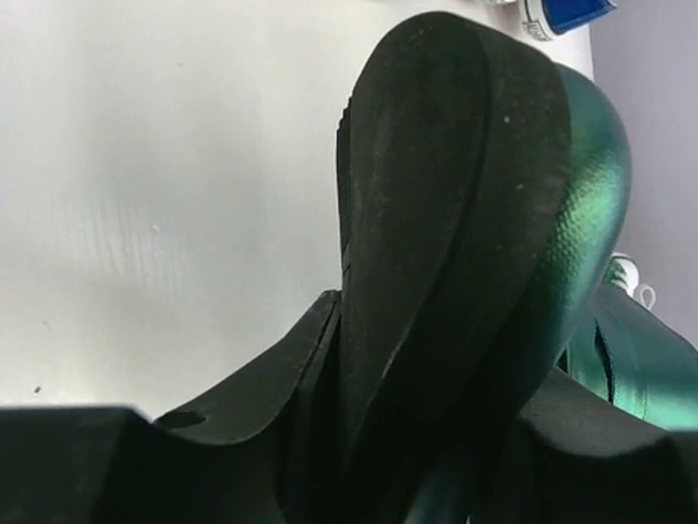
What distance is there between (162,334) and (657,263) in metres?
0.64

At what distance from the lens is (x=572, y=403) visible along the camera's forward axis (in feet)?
0.25

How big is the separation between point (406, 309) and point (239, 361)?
30.4 cm

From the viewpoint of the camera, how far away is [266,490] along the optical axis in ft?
0.19

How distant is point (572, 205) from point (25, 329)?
0.28m

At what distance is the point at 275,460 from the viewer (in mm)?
64

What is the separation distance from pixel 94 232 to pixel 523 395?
276 millimetres

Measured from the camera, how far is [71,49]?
299 millimetres

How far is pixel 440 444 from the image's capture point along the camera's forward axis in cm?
7.7

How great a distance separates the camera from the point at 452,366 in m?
0.07

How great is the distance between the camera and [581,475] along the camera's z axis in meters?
0.05

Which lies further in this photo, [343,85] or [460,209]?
[343,85]

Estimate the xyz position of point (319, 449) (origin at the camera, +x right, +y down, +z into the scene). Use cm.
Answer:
(-0.4, 2.6, 8.7)

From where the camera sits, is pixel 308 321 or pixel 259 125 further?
pixel 259 125

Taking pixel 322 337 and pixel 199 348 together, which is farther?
pixel 199 348

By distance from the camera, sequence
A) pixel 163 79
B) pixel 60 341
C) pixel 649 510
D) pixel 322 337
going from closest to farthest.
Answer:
pixel 649 510 → pixel 322 337 → pixel 60 341 → pixel 163 79

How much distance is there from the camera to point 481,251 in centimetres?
6.4

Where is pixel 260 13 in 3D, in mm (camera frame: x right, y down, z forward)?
(-56, -157, 376)

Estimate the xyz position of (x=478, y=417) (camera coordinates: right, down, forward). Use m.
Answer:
(0.016, 0.019, 0.074)

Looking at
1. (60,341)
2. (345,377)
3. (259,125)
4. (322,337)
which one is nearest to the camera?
(345,377)

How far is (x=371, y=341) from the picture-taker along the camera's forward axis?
0.249 ft

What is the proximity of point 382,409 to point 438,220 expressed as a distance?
2.5 cm
